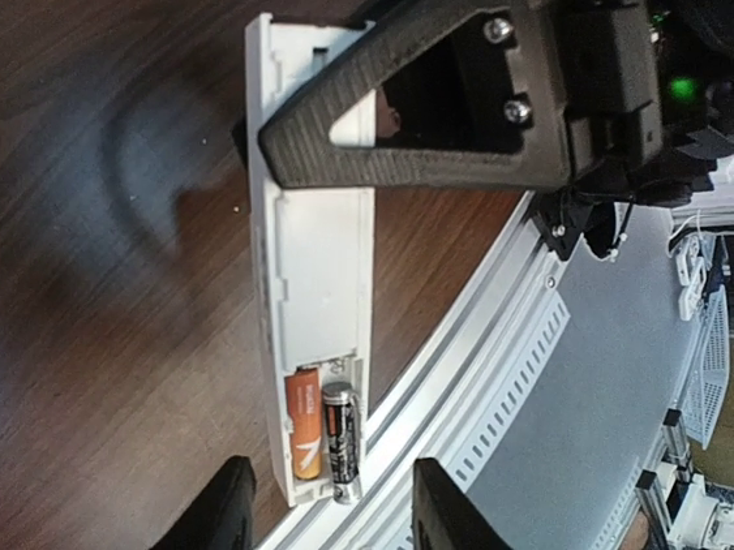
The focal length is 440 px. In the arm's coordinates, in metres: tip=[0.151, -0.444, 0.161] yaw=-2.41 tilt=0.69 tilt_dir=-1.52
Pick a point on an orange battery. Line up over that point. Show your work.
Orange battery: pixel (300, 386)
Spot straight below the gripper: (280, 435)
Offset right in the image ≈ 0.003 m
Offset up in the image ≈ 0.017 m
Image right, in the arm's axes = (cos(yaw), sin(yaw)) = (cos(-2.41), sin(-2.41)) = (-0.744, -0.668)
Image up, in the arm's axes = (-sin(yaw), cos(yaw)) = (0.668, -0.744)
Move = offset right × image right + offset up × image up = 0.003 × (-0.744, -0.668) + 0.017 × (0.668, -0.744) = (0.009, -0.015) m
Goal = tip + move = (0.151, -0.444) + (0.009, -0.015) = (0.160, -0.459) m
Distance to move = √(0.009² + (-0.015)²) = 0.017 m
Already lined up (within 0.02 m)? 0.017 < 0.02, so yes
